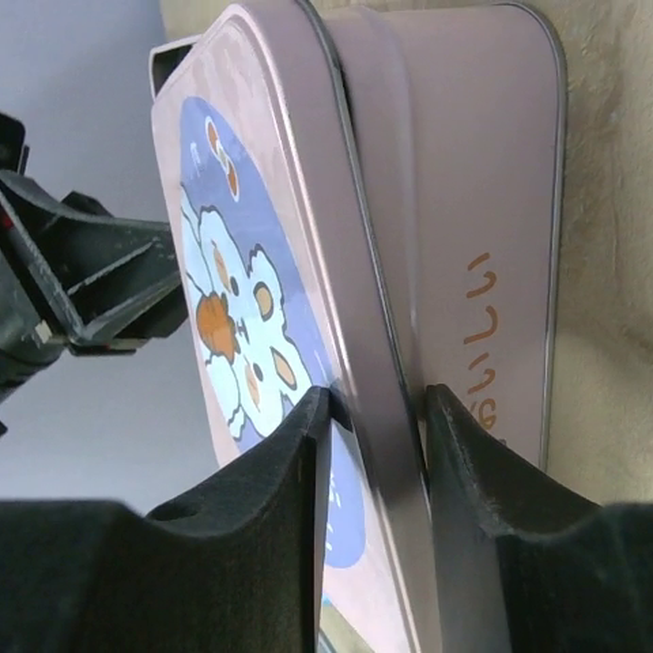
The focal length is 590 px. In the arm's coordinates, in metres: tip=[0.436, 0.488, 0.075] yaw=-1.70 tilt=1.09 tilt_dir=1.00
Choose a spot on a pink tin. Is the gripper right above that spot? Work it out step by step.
Pink tin: at (361, 193)
Where the gripper would land: (473, 365)
Offset right in the picture: about -0.003 m
Offset up in the picture: about 0.051 m
Picture right, in the arm's axes = (cos(yaw), sin(yaw)) = (cos(-1.70), sin(-1.70)) = (-0.129, -0.992)
Picture up, in the arm's axes = (-sin(yaw), cos(yaw)) = (0.992, -0.129)
Move = offset right * picture right + offset up * picture up = -0.003 * (-0.129, -0.992) + 0.051 * (0.992, -0.129) = (0.051, -0.004) m
New position = tip + move = (0.436, 0.488) + (0.051, -0.004) = (0.487, 0.484) m
Distance to move = sqrt(0.051^2 + (-0.004)^2) = 0.051 m
Lined up (within 0.02 m)? 0.051 >= 0.02, so no
